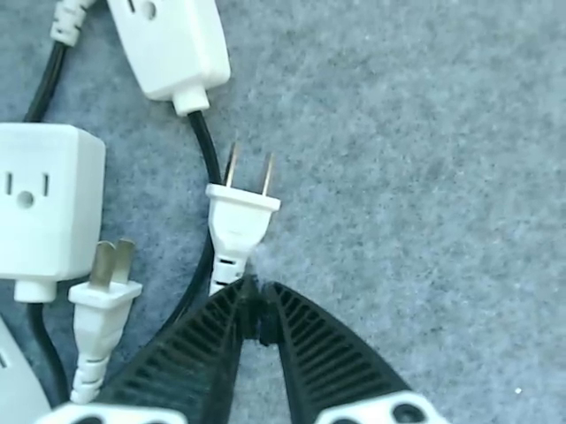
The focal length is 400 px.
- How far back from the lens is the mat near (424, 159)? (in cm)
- 14.2 cm
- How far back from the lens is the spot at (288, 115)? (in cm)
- 14.4 cm
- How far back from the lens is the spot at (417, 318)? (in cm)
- 13.7 cm
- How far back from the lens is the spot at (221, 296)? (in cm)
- 11.3 cm
